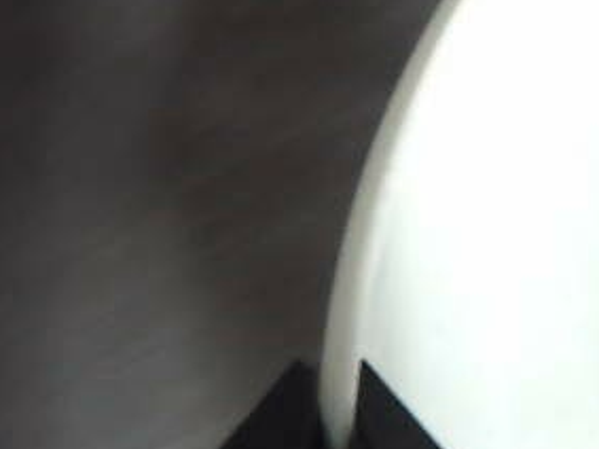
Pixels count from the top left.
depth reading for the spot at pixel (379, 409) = 10.8 centimetres
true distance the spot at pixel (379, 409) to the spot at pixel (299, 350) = 13.7 centimetres
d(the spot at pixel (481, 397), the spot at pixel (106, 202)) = 12.4 centimetres
